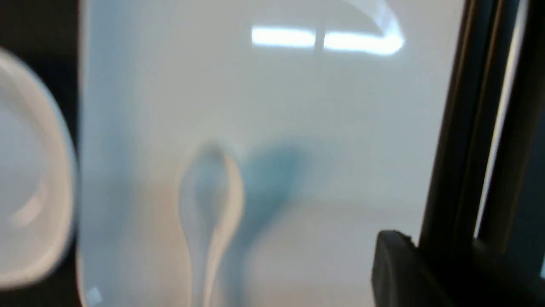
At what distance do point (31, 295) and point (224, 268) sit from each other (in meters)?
0.125

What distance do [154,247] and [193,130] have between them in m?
0.078

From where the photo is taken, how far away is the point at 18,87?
212mm

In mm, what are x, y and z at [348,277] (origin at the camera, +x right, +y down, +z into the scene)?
(43, 74, 246)

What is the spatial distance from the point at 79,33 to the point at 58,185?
8.7cm

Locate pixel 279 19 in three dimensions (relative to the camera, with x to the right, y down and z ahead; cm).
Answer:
(-0.1, -7.7, 21.1)

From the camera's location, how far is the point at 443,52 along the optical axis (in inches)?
8.54

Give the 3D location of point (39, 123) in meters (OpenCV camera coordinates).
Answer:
(-0.136, -0.021, 0.219)

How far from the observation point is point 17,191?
0.230 metres

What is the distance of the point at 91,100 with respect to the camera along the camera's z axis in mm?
218

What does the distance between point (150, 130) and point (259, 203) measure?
7.8 centimetres

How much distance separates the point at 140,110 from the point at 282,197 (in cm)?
9.8

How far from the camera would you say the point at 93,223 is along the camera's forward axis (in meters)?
0.236

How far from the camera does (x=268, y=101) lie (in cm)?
22.3

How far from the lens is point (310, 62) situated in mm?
218

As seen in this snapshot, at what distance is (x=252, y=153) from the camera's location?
23.0 cm

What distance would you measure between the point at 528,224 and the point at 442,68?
0.103 metres

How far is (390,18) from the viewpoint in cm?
21.3
